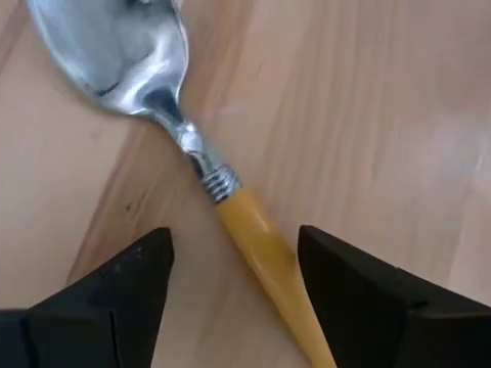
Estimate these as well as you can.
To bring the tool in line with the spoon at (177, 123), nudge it left.
